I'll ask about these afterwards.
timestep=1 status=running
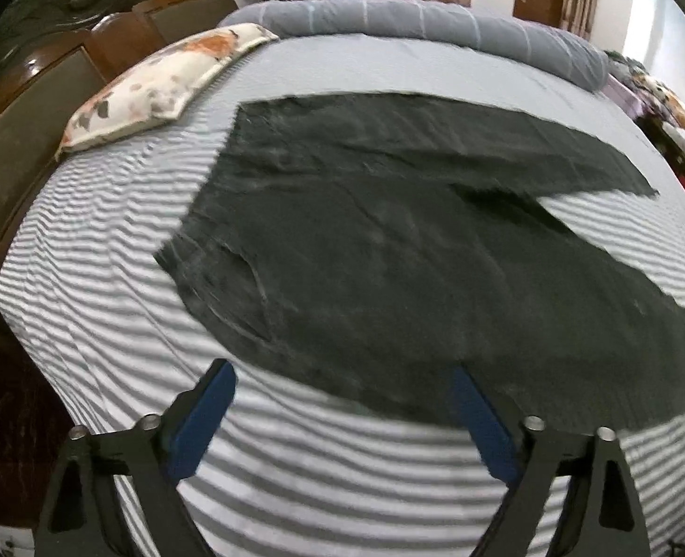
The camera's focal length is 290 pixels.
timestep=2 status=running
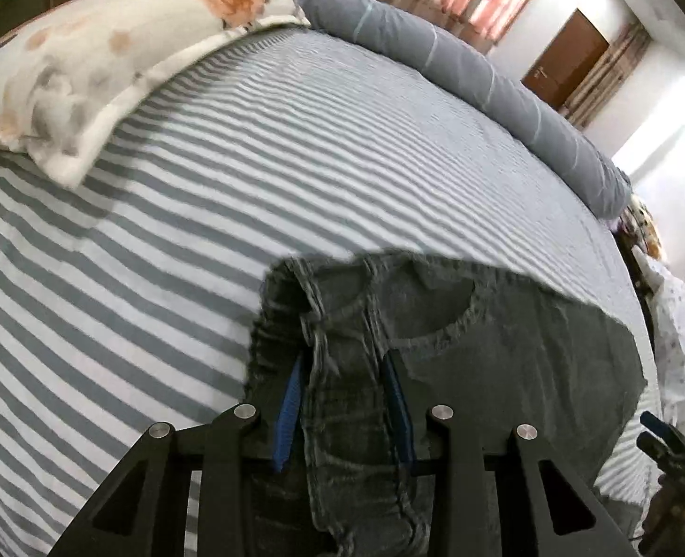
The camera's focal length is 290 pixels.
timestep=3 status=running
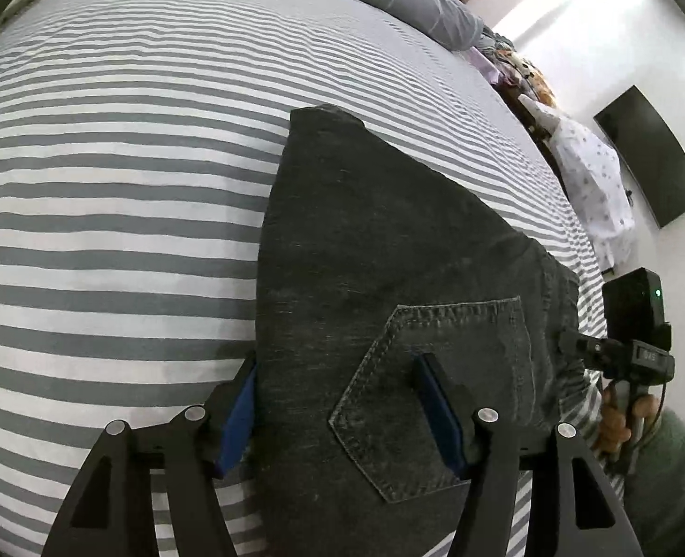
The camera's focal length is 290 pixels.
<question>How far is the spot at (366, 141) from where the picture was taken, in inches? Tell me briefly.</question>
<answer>The depth is 5.6in.</answer>
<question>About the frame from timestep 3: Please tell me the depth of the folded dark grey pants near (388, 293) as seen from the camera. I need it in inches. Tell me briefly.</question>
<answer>Maybe 4.9in.</answer>
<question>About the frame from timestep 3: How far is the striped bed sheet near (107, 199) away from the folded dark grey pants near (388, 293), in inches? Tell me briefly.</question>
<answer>About 5.4in.</answer>
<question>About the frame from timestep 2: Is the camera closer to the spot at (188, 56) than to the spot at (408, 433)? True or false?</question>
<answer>false</answer>
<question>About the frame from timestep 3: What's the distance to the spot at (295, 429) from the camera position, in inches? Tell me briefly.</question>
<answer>It's 3.7in away.</answer>
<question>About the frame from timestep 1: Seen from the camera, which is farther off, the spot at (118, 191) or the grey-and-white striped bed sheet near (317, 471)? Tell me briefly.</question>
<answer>The spot at (118, 191).</answer>
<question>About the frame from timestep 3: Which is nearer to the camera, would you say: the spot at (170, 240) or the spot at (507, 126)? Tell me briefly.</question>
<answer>The spot at (170, 240), I think.</answer>
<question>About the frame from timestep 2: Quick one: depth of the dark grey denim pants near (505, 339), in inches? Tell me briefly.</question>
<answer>Depth: 6.7in.</answer>
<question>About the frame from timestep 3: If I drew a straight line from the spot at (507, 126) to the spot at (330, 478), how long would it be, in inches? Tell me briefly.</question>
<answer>It's about 30.8in.</answer>
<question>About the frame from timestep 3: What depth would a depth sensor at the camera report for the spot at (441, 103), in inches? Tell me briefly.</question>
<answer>13.5in from the camera.</answer>
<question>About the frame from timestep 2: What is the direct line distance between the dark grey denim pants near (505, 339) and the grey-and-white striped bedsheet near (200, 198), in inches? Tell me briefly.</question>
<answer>That's roughly 8.3in.</answer>
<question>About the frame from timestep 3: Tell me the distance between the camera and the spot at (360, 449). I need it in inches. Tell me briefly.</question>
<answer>Close to 3.9in.</answer>
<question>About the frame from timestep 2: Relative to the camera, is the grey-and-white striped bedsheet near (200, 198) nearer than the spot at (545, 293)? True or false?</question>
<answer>true</answer>
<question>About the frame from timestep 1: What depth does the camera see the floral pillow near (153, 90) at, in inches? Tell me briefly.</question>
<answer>The floral pillow near (153, 90) sits about 13.4in away.</answer>
